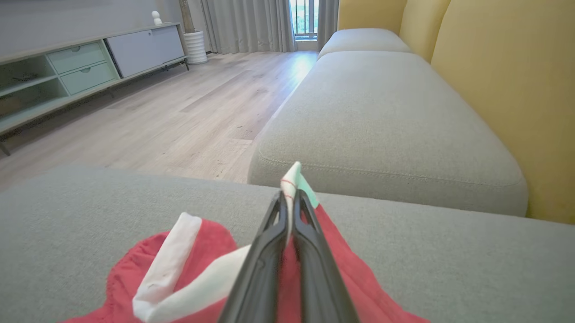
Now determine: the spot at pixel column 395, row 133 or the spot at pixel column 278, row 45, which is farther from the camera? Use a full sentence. In terms of distance to the camera, between the spot at pixel column 395, row 133 and the spot at pixel column 278, row 45 the larger belongs to the spot at pixel column 278, row 45.
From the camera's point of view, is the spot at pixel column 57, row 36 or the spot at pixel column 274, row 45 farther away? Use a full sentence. Comparing how far the spot at pixel column 274, row 45 and the spot at pixel column 57, row 36 are from the camera, the farther is the spot at pixel column 274, row 45.
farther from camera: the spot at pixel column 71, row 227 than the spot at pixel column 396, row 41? no
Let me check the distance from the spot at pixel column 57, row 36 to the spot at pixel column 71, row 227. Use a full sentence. distance from the spot at pixel column 57, row 36 to the spot at pixel column 71, row 227 is roughly 2.3 m
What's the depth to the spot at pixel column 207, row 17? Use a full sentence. The picture puts the spot at pixel column 207, row 17 at a depth of 3.2 m.
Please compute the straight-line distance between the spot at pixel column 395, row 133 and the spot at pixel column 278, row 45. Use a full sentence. The distance separating the spot at pixel column 395, row 133 and the spot at pixel column 278, row 45 is roughly 3.3 m.
